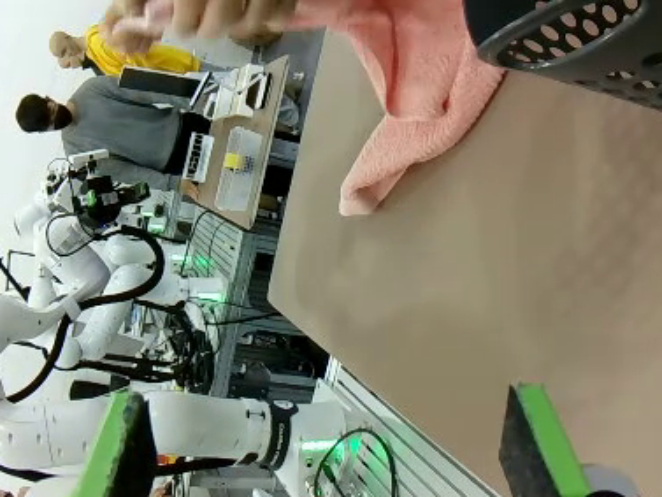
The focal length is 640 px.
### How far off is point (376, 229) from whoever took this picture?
It's about 89.1 centimeters away.

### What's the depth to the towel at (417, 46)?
Maybe 73.4 centimeters.

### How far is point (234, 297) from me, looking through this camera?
Its depth is about 211.9 centimeters.

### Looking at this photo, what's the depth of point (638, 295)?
It's roughly 45.4 centimeters from the lens.

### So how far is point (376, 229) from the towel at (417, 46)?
The distance is about 26.9 centimeters.

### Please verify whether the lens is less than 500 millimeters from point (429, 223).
Nope.

